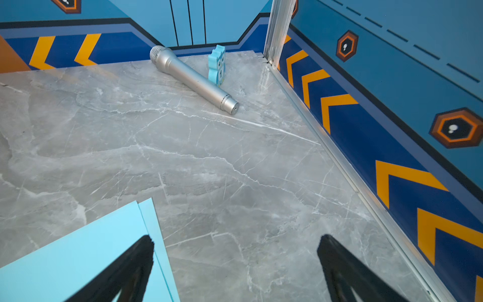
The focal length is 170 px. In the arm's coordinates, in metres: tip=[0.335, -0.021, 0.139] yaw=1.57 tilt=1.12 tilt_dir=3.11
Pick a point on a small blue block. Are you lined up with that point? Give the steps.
Small blue block: at (219, 65)
Going straight down, the gripper lands at: (229, 266)
Error right in the image ≈ -0.033 m
Error up in the image ≈ 0.313 m
Image right, in the arm's axes = (cos(yaw), sin(yaw)) = (cos(1.57), sin(1.57)) = (0.001, 1.000)
Image up, in the arm's axes = (-sin(yaw), cos(yaw)) = (-1.000, 0.001)
Move = error right × image right + error up × image up = -0.033 × (0.001, 1.000) + 0.313 × (-1.000, 0.001) = (-0.313, -0.033) m
Target = tip + move = (0.335, -0.021) + (-0.313, -0.033) = (0.022, -0.054) m
Length of the move = √((-0.313)² + (-0.033)²) = 0.315 m
Lined up (within 0.02 m)? 0.315 ≥ 0.02, so no
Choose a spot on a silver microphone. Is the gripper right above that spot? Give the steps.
Silver microphone: at (193, 78)
Going straight down, the gripper lands at: (229, 266)
Error right in the image ≈ -0.084 m
Error up in the image ≈ 0.293 m
Image right, in the arm's axes = (cos(yaw), sin(yaw)) = (cos(1.57), sin(1.57)) = (0.001, 1.000)
Image up, in the arm's axes = (-sin(yaw), cos(yaw)) = (-1.000, 0.001)
Move = error right × image right + error up × image up = -0.084 × (0.001, 1.000) + 0.293 × (-1.000, 0.001) = (-0.293, -0.084) m
Target = tip + move = (0.335, -0.021) + (-0.293, -0.084) = (0.042, -0.105) m
Length of the move = √((-0.293)² + (-0.084)²) = 0.305 m
Lined up (within 0.02 m)? 0.305 ≥ 0.02, so no
